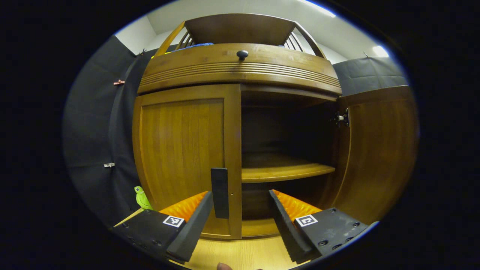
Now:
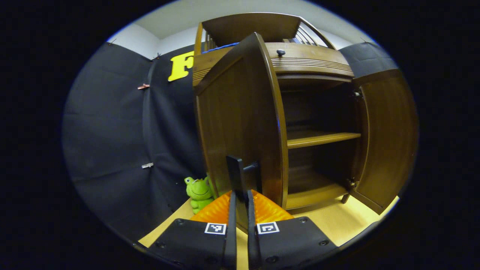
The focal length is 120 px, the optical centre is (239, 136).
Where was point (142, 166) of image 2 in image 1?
[104, 165]
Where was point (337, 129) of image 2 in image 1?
[308, 156]
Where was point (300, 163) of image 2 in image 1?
[260, 187]
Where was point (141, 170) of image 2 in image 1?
[103, 168]
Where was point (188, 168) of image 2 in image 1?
hidden
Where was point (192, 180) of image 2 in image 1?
[141, 190]
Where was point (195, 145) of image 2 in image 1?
hidden
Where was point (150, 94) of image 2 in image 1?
[123, 91]
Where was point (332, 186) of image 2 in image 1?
hidden
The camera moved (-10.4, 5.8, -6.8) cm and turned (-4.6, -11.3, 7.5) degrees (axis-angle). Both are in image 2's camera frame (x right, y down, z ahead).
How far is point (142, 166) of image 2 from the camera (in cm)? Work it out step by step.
Same point in image 1: (104, 165)
Lens distortion: too large to triangulate
Estimated depth ≈ 66.4 cm
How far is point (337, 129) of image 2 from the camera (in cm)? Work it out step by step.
Same point in image 1: (308, 156)
Lens distortion: too large to triangulate
Estimated depth ≈ 42.3 cm
